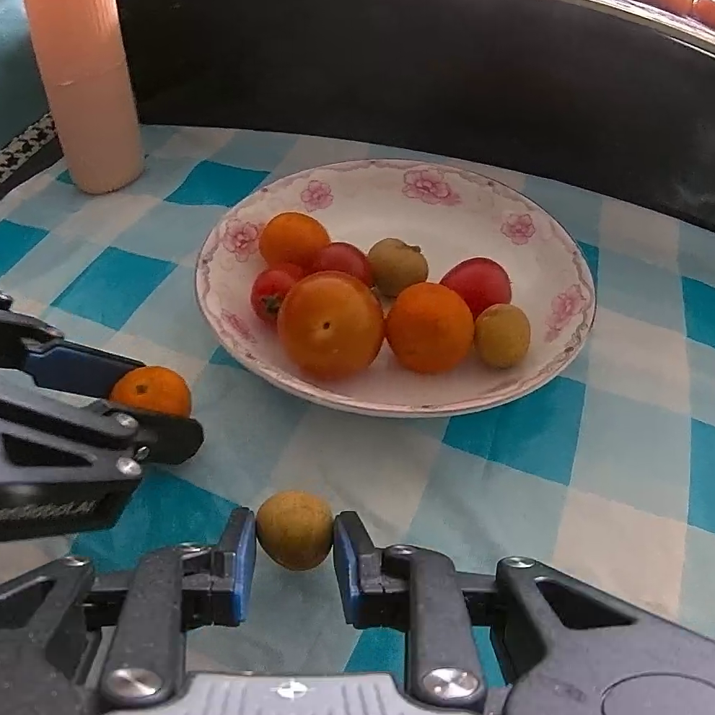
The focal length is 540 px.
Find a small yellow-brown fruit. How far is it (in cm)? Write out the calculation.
Pixel: (294, 529)
Opposite edges: (290, 570), (297, 490)
Size in the image = √((297 - 290)² + (570 - 490)²) = 80 px
Physical size ≈ 2.1 cm
Depth = focal length × physical size / size in the image = 540 × 2.1 / 80 = 14.2 cm
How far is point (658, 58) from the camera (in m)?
0.20
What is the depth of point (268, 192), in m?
0.27
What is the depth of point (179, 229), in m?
0.30
